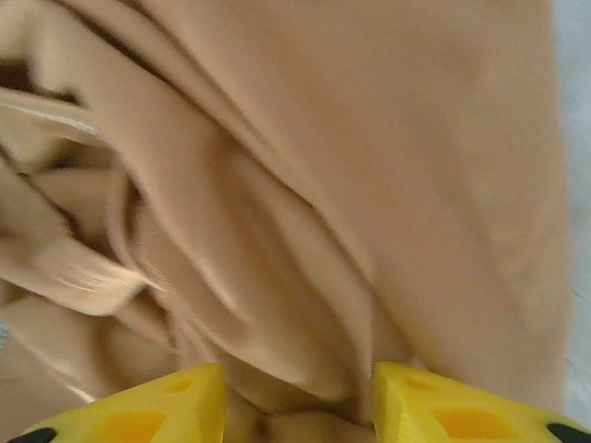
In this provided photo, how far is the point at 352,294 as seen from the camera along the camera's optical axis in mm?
89

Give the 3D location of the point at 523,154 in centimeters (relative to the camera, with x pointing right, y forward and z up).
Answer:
(5.6, 10.0, 1.6)

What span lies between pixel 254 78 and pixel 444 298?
0.208 feet

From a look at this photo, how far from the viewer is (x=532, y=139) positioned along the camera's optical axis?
0.100 metres

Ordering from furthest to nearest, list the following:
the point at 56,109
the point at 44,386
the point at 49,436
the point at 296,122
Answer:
the point at 44,386 → the point at 56,109 → the point at 296,122 → the point at 49,436

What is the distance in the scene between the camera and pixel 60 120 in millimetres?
117

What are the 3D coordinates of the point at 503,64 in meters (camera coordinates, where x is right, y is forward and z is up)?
(0.050, 0.099, 0.038)

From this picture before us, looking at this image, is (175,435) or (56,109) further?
(56,109)

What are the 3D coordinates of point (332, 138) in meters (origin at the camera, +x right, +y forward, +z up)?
(0.008, 0.088, 0.018)

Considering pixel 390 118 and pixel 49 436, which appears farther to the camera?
pixel 390 118

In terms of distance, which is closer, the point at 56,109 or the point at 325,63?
the point at 325,63

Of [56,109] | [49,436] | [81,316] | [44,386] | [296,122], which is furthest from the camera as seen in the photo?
[44,386]

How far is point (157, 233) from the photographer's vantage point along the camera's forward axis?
10.0 centimetres

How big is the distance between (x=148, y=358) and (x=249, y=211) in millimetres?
85

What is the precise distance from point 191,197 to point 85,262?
2.44 inches

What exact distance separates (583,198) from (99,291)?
5.57 inches

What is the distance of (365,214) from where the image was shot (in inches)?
3.52

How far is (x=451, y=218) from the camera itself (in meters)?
0.094

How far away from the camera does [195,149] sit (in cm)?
9.0

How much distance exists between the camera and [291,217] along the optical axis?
0.090 metres

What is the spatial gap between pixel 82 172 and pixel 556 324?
5.83 inches

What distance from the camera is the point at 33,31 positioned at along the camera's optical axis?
99 mm
